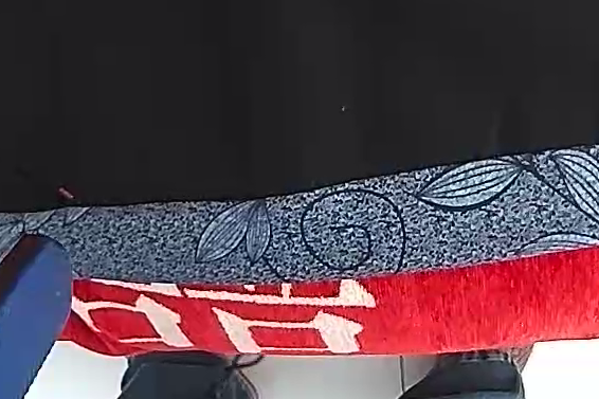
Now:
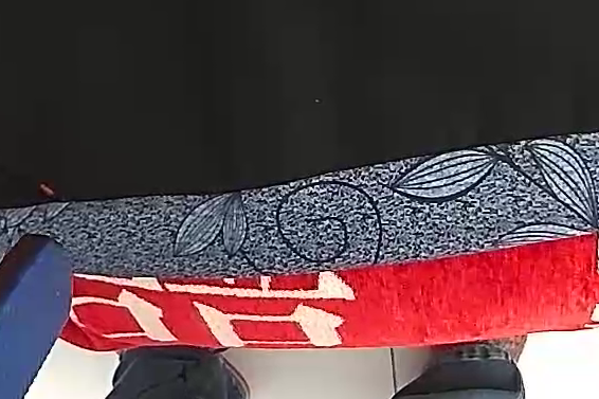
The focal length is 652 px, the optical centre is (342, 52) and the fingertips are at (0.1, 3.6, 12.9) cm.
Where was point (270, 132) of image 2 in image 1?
[295, 140]
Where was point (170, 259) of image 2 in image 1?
[191, 266]
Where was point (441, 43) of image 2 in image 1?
[466, 53]
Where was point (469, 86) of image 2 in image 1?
[493, 95]
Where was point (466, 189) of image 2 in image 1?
[490, 199]
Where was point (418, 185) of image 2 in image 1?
[442, 194]
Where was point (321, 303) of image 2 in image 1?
[341, 310]
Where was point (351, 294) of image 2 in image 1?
[372, 302]
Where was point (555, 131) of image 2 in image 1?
[578, 142]
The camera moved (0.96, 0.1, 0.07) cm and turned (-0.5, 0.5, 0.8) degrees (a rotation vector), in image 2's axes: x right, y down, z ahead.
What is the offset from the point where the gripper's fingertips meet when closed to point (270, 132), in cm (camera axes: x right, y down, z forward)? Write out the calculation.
In image 1: (295, 140)
Lens distortion: small
With the camera's turn undone = (295, 140) rotated by (0.5, -0.5, -0.8) degrees = (291, 135)
Disparity in x = 291 − 270 = 21 px
Pixels from centre = 291 − 342 = -51 px
Depth = (focal length × move right − pixels from centre × move ahead) / disparity = (652 × 0.96 − (-51) × 0.07) / 21 = (625.92 − (-3.57)) / 21 = 629.49 / 21 = 30.0 cm
Right of the camera = (x − centre x) × depth / focal length = (270 − 342) × 30.0 / 652 = -3.3 cm
Down from the camera = (y − centre y) × depth / focal length = (132 − 52) × 30.0 / 652 = 3.7 cm
From the fingertips = (right, down, depth) − fingertips = (-3.3, 3.7, 30.0) − (0.1, 3.6, 12.9) = (-3.4, 0.1, 17.1) cm
Between the fingers? no
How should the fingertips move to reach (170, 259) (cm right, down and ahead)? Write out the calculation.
In image 1: (191, 266)
Lens distortion: too large to triangulate
Estimated depth ≈ 31.7 cm
Right of the camera ≈ -8.9 cm
Down from the camera ≈ 10.8 cm
From the fingertips = (right, down, depth) − fingertips = (-8.9, 10.8, 31.7) − (0.1, 3.6, 12.9) = (-9.0, 7.2, 18.8) cm
Between the fingers? no
